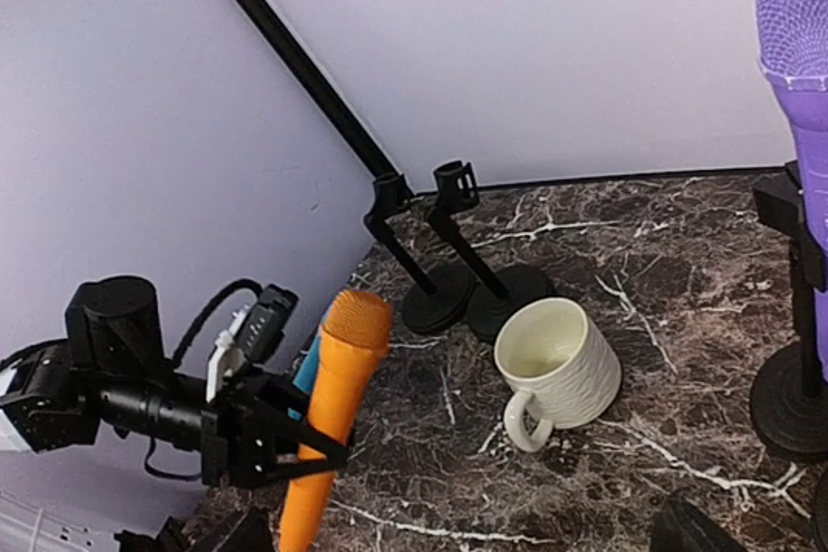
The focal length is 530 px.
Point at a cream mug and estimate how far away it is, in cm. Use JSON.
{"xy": [540, 336], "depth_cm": 49.4}
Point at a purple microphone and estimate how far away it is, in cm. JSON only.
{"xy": [819, 59], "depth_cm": 14.2}
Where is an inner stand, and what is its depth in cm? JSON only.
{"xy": [434, 305], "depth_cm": 69.1}
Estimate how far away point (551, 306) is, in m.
0.486
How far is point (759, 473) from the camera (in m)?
0.350
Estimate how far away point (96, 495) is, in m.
0.608
